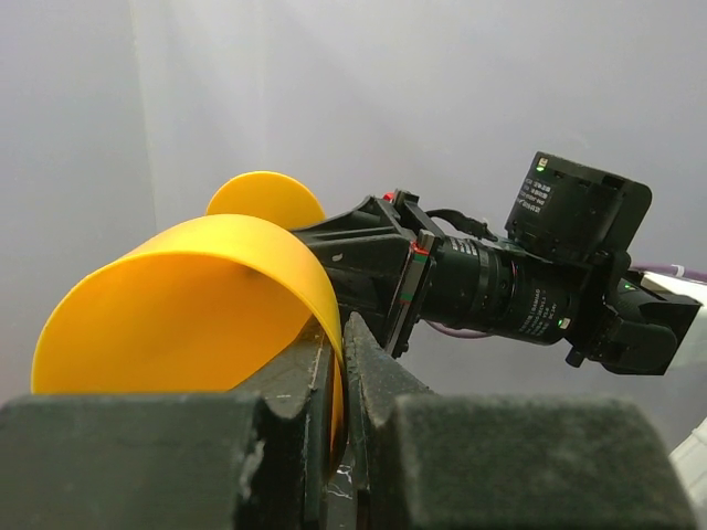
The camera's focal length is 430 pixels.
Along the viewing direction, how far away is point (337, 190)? roughly 672 millimetres
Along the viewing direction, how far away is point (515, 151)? roughly 573 millimetres
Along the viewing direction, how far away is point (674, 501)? roughly 29 millimetres
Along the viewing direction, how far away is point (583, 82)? roughly 519 millimetres
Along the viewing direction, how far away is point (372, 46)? roughly 572 millimetres
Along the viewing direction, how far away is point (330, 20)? roughly 575 millimetres
